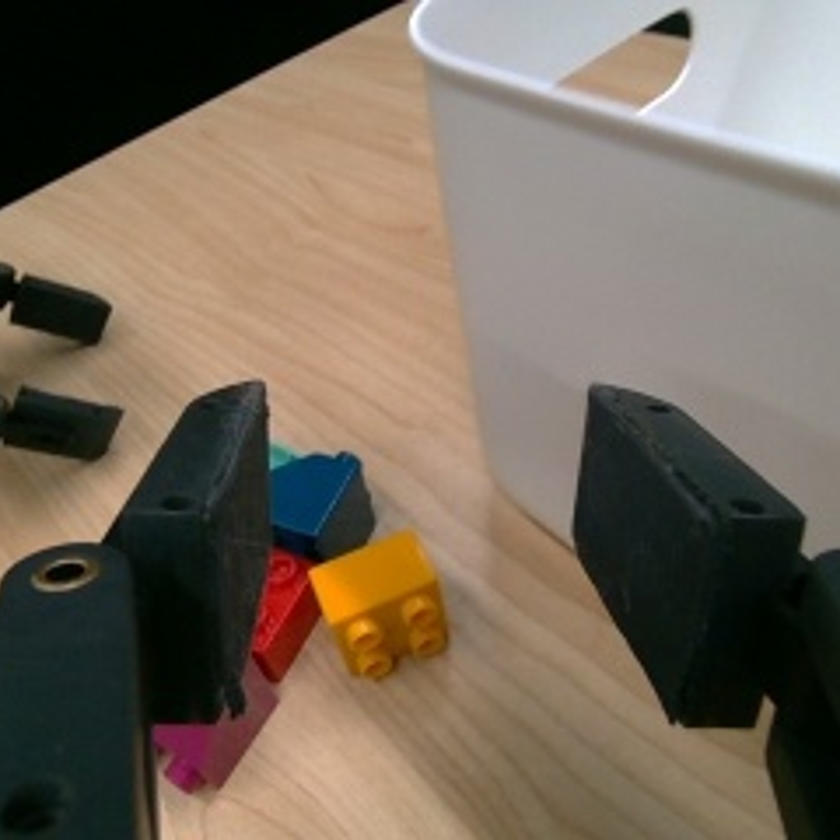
Please check if the orange brick at <379, 607>'s width goes beyond 4.4 centimeters. Reply YES or NO. NO.
the depth at the red brick at <281, 610> (cm)? Tell me briefly. The depth is 21.8 centimeters.
Need depth of the dark blue brick at <320, 502> from the camera. Use cm. Tell me briefly. Maybe 22.6 centimeters.
If I'm looking through this camera, how far away is the orange brick at <379, 607> (cm)? Tell me briefly. It's roughly 19.9 centimeters from the lens.
